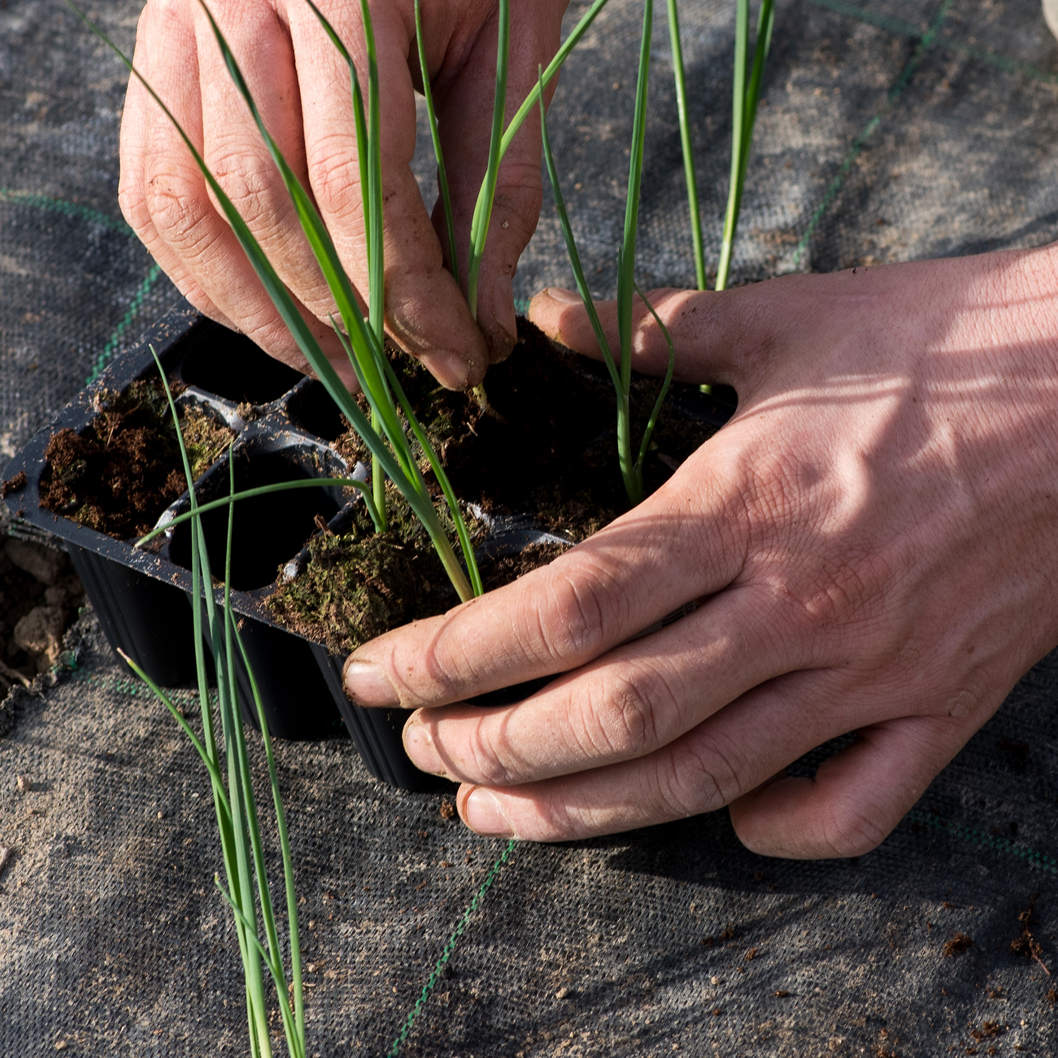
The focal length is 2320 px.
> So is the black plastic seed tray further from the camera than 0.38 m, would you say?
Yes
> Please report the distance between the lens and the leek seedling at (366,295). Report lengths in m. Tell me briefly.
It's roughly 0.512 m from the lens.
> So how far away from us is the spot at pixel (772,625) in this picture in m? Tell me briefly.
Approximately 0.494 m.
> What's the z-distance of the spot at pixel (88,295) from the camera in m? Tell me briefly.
The spot at pixel (88,295) sits about 0.672 m away.
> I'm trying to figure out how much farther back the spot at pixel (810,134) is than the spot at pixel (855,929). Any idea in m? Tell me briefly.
About 0.166 m.
